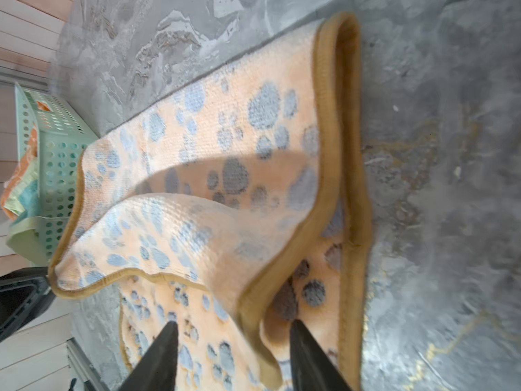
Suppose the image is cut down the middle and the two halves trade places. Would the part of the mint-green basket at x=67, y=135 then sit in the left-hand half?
no
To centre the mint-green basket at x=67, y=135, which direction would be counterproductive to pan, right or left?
right
